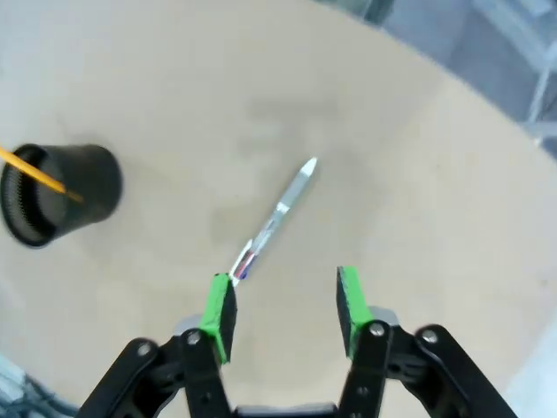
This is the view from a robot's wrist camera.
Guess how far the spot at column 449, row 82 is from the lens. About 0.276 metres.
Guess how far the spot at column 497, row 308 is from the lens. About 0.315 metres.
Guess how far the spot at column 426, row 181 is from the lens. About 0.291 metres.
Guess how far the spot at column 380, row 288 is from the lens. About 0.307 metres.
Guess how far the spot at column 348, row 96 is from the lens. About 0.279 metres.
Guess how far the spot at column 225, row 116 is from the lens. About 0.280 metres.
